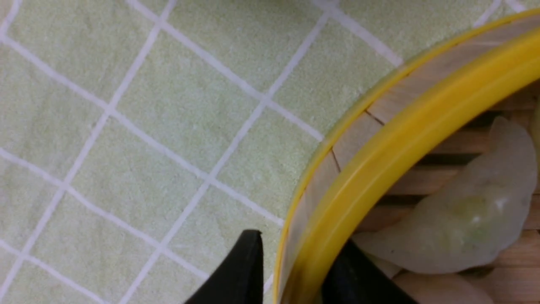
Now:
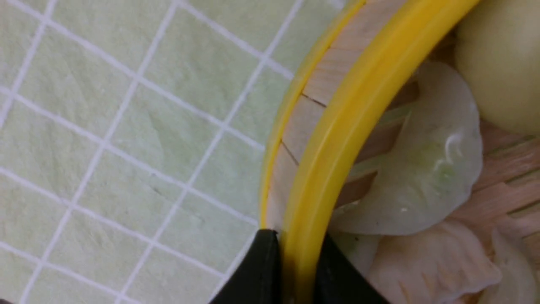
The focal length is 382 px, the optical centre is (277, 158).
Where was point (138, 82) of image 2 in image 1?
[206, 185]
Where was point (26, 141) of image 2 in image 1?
[74, 237]
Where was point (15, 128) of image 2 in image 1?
[64, 222]
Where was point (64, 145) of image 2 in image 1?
[115, 245]
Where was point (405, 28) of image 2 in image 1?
moved
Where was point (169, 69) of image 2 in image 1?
[244, 173]
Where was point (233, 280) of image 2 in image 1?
on the gripper
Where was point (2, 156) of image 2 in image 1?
[47, 250]
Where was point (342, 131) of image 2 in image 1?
moved
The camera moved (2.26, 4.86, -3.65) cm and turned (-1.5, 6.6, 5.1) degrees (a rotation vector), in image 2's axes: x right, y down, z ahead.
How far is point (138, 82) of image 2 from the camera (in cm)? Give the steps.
Match in image 1: (206, 185)
Lens distortion: small
With the camera's turn undone = (206, 185) rotated by (1.5, -6.6, -5.1) degrees = (162, 184)
Parallax in y = 184 − 82 = 102 px
Pixels from centre = 184 − 158 = 26 px
Depth = (focal length × move down − pixels from centre × move ahead) / parallax = (382 × 4.86 − 26 × (-3.65)) / 102 = (1856.52 − (-94.9)) / 102 = 1951.42 / 102 = 19.1 cm
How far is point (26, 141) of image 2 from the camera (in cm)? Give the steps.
Match in image 1: (74, 237)
Lens distortion: small
With the camera's turn undone = (74, 237) rotated by (1.5, -6.6, -5.1) degrees = (23, 253)
Parallax in y = 253 − 141 = 112 px
Pixels from centre = 253 − 158 = 95 px
Depth = (focal length × move down − pixels from centre × move ahead) / parallax = (382 × 4.86 − 95 × (-3.65)) / 112 = (1856.52 − (-346.75)) / 112 = 2203.27 / 112 = 19.7 cm
